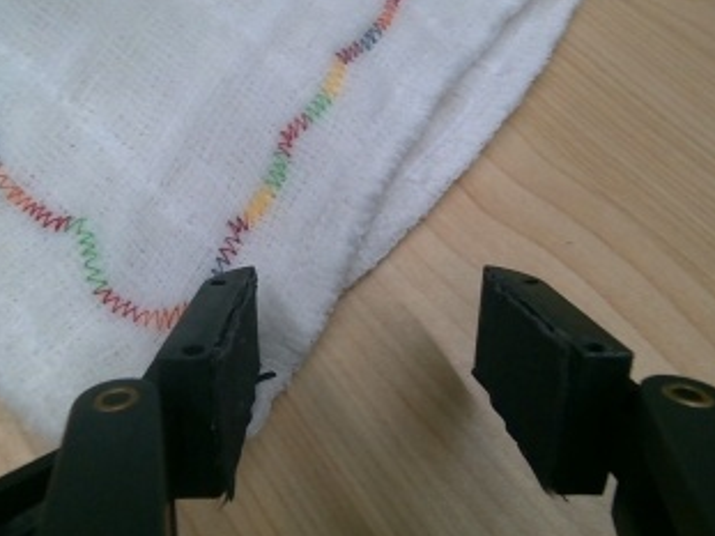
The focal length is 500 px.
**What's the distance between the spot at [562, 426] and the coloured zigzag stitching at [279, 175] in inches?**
3.4 inches or so.

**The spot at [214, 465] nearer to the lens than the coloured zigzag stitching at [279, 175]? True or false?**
True.

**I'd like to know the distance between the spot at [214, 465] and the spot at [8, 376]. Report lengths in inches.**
They're about 2.4 inches apart.

